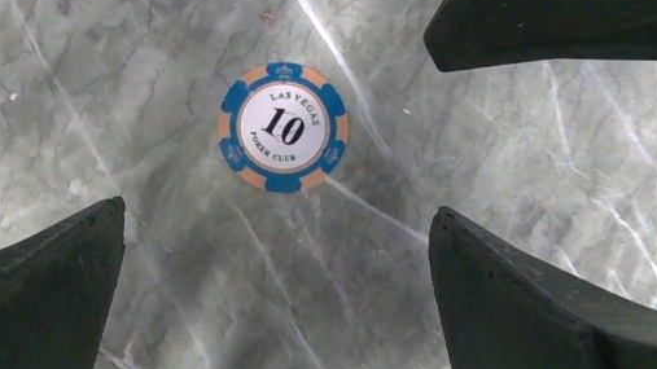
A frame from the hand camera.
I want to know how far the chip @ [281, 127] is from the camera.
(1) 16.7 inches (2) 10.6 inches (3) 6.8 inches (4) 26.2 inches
3
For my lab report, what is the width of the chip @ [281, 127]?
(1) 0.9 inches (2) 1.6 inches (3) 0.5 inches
2
